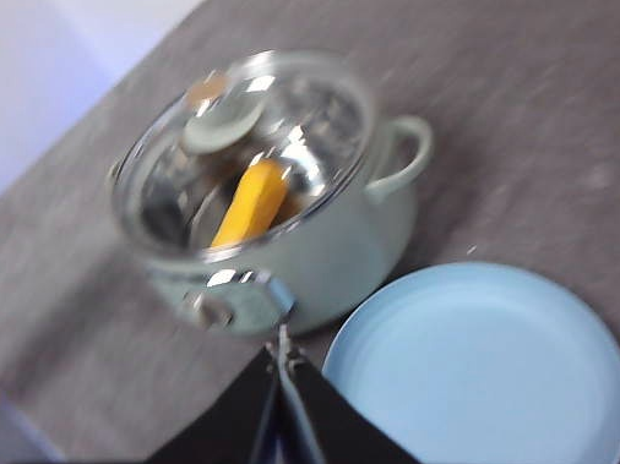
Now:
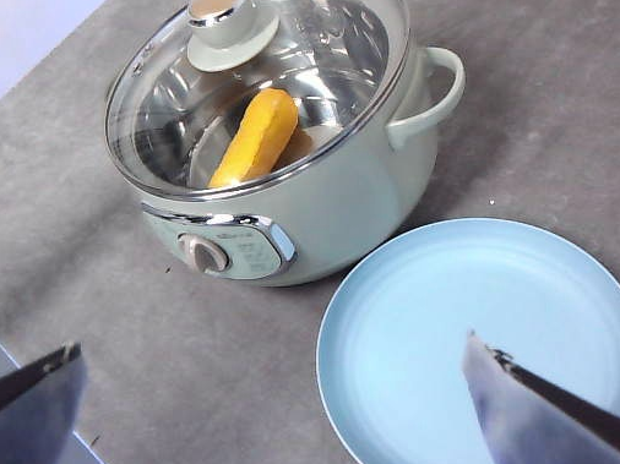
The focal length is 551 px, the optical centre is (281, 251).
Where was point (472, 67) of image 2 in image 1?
[442, 133]
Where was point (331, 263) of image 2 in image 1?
[328, 313]
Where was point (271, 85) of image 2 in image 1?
[260, 159]
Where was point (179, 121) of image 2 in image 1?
[179, 195]
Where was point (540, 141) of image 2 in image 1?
[509, 193]
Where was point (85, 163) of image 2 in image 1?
[91, 239]
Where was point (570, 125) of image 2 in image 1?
[533, 177]
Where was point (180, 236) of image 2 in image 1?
[187, 295]
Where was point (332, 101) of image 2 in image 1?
[315, 170]
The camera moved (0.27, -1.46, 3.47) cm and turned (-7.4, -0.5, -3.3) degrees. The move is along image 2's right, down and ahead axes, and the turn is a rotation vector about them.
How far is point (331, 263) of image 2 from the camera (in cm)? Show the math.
In image 1: (328, 313)
Lens distortion: small
Corrected for the turn = (328, 313) rotated by (7.4, 0.5, 3.3) degrees = (331, 244)
Disparity in y = 244 − 263 = -19 px
Pixels from centre = 244 − 251 = -7 px
Depth = (focal length × move down − pixels from centre × move ahead) ÷ disparity = (551 × (-1.46) − (-7) × 3.47) ÷ (-19) = (-804.46 − (-24.29)) ÷ (-19) = -780.17 ÷ (-19) = 41.1 cm
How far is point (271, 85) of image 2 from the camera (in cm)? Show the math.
In image 1: (260, 159)
Lens distortion: small
Corrected for the turn = (260, 159) rotated by (7.4, 0.5, 3.3) degrees = (272, 83)
Disparity in y = 83 − 85 = -2 px, too small to triangulate
Depth by eye ≈ 49.3 cm
